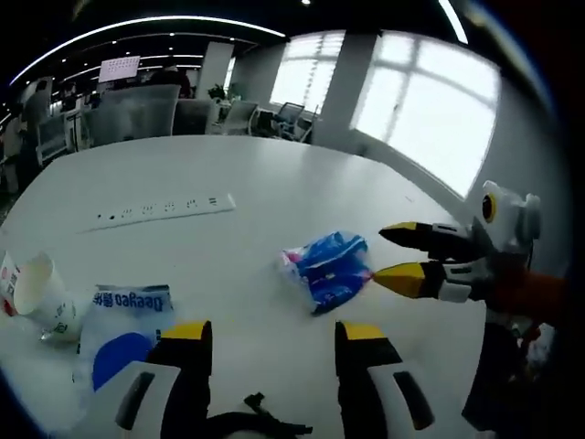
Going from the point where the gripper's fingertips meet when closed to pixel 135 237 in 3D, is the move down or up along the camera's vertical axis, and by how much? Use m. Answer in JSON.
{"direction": "up", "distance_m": 0.038}

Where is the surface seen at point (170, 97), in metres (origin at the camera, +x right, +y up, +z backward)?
(-0.548, 0.617, -0.626)

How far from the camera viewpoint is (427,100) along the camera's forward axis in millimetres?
1313

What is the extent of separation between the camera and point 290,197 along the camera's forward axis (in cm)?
39.2

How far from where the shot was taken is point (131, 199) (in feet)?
0.944

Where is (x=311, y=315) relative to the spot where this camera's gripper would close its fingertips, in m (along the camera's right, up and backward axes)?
(0.031, -0.051, -0.086)

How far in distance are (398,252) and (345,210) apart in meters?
0.141

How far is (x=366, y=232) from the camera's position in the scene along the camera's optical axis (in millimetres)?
357

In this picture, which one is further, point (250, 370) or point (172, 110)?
point (172, 110)

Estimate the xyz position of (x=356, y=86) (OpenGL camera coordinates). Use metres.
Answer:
(0.917, 1.901, -1.945)

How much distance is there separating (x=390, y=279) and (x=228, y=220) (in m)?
0.247

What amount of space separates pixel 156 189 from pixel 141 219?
0.308 feet

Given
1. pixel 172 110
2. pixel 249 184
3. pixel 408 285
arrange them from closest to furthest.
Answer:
pixel 408 285
pixel 249 184
pixel 172 110

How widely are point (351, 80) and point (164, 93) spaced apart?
95.86 inches

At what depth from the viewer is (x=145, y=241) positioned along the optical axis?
0.757ft

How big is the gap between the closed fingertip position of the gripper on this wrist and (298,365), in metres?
0.098

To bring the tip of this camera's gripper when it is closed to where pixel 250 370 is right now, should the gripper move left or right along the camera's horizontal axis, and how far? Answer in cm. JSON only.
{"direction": "left", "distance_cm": 3.3}

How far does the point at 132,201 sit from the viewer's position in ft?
0.935

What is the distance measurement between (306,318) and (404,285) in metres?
0.117

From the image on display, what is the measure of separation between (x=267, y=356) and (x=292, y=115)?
2.734m

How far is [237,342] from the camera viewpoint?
0.170 meters

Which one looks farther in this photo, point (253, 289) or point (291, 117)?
point (291, 117)

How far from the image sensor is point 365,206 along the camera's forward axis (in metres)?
0.437

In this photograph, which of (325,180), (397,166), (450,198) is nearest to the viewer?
(325,180)

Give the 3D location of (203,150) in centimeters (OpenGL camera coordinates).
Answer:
(-24.9, 23.3, -50.4)

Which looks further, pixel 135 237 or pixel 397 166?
pixel 397 166

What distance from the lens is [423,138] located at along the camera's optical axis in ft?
5.001
